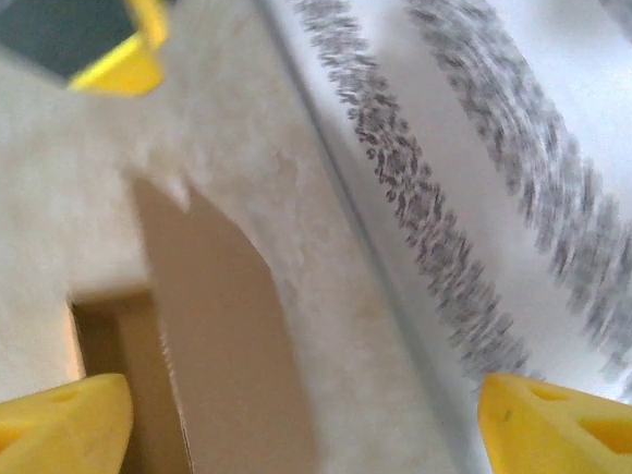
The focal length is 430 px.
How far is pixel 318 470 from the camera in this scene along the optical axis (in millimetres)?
364

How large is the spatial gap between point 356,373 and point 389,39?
1.209ft

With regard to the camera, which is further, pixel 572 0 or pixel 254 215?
pixel 254 215

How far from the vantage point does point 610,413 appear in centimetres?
7.3

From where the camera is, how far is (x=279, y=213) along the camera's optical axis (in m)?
0.468

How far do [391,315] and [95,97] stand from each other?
1.259 ft

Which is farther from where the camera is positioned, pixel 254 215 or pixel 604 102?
pixel 254 215

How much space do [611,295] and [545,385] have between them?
0.341m

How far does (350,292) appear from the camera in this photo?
472mm

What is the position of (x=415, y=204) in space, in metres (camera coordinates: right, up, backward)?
(0.114, 0.038, -0.495)

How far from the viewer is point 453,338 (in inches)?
18.97

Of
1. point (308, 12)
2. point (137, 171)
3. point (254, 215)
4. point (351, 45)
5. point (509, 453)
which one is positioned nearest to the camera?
point (509, 453)

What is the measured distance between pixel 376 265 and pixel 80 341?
32.9 cm

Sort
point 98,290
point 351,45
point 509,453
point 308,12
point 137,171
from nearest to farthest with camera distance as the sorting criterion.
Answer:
point 509,453, point 98,290, point 137,171, point 351,45, point 308,12

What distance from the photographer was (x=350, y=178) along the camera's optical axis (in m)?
0.563

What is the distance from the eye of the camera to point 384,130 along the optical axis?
1.684 ft

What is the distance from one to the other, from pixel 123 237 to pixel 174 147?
0.382 ft

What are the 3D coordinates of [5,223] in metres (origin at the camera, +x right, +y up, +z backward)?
(-0.237, 0.010, -0.318)

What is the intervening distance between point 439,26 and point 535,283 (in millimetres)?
275

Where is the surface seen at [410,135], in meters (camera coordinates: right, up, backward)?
(0.106, 0.115, -0.487)

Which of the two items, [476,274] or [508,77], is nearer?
[508,77]

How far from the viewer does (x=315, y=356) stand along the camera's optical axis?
412mm

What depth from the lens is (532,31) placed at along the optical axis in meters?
0.376
